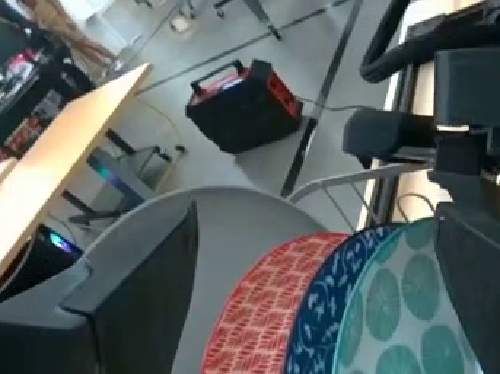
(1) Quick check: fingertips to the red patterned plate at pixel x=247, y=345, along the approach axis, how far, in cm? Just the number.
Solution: 9.5
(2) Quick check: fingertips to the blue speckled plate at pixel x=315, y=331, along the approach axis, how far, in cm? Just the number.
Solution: 8.0
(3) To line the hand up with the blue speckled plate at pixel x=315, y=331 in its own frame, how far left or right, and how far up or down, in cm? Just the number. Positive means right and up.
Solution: (0.9, -10.5)
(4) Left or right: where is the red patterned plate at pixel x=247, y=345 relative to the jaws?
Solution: left
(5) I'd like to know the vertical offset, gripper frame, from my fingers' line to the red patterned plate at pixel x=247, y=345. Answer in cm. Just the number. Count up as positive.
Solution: -12.8
